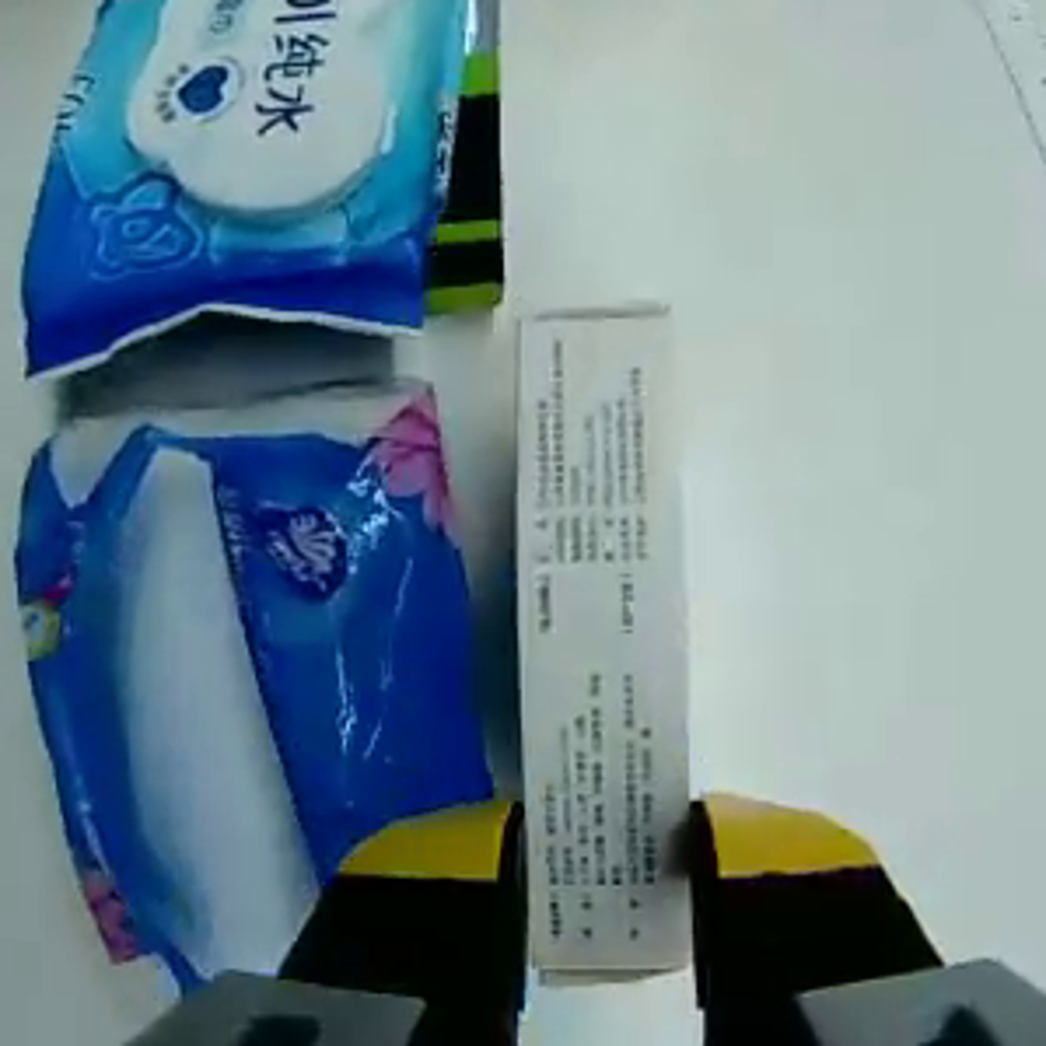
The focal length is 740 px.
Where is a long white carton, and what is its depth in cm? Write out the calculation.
Location: (603, 561)
Opposite edges: (519, 646), (687, 641)
Span in the image = √((687 − 519)² + (646 − 641)²) = 168 px
Real span ≈ 2.8 cm
Depth = focal length × real span / span in the image = 740 × 2.8 / 168 = 12.3 cm
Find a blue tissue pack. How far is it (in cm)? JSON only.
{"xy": [239, 652], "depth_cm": 10.9}
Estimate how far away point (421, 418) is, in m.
0.14
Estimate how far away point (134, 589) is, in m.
0.11
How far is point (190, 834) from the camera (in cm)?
9.8
